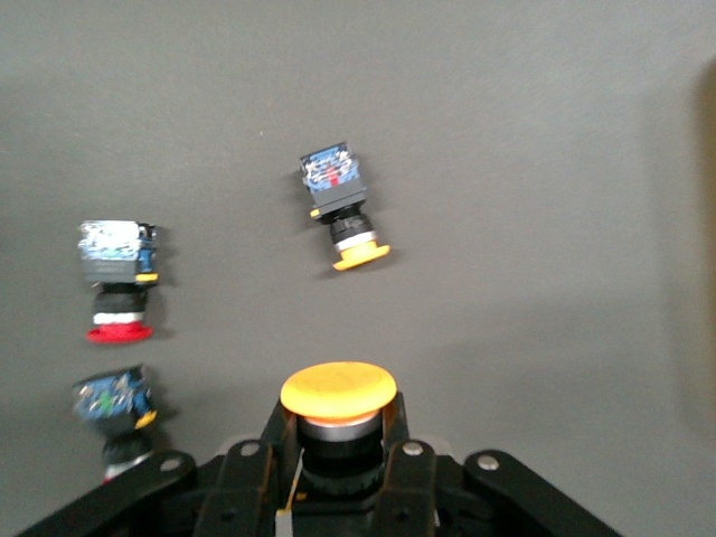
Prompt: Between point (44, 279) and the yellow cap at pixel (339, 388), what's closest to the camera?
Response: The yellow cap at pixel (339, 388)

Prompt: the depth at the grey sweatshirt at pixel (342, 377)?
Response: Not found

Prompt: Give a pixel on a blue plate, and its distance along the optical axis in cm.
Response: Blue plate not visible

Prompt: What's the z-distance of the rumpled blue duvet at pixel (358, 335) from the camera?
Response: Not in frame

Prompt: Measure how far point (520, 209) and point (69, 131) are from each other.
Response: 31.7 cm

